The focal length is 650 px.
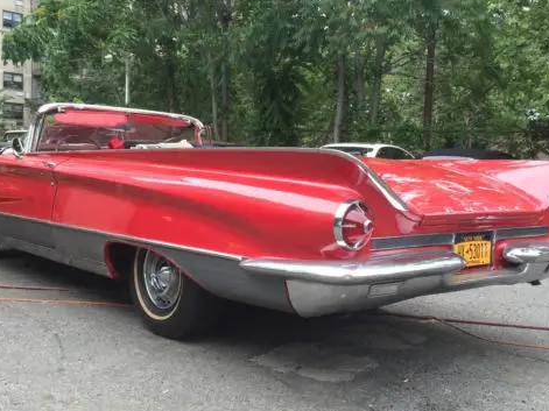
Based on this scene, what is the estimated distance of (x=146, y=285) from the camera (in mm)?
4168

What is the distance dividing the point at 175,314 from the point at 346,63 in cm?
1317

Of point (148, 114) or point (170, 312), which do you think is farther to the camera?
point (148, 114)

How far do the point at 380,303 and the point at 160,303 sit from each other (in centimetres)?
155

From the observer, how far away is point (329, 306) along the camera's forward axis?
9.97ft

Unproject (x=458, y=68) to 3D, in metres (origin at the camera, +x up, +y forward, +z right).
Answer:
(3.68, 17.31, 4.93)

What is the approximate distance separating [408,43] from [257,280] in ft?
48.6

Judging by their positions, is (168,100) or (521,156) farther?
(168,100)

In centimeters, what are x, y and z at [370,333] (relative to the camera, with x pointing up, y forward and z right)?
(-86, 435, 64)

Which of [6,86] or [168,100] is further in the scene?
[6,86]

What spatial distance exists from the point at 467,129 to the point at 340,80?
130 inches

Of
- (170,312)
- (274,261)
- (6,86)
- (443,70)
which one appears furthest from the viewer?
(6,86)

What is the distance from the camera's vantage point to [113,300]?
4984 millimetres

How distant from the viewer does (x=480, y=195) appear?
3.75 m

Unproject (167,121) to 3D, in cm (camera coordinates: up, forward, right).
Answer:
(79, 610, -101)

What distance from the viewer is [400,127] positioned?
1594 cm

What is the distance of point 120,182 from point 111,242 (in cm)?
43

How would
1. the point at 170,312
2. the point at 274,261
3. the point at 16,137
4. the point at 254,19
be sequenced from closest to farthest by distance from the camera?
the point at 274,261
the point at 170,312
the point at 16,137
the point at 254,19

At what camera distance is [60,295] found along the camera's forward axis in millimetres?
5140

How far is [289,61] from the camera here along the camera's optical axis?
1548 centimetres

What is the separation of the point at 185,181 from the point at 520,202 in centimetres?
198

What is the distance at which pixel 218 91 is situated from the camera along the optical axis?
59.6 feet

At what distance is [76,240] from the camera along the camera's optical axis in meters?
4.55
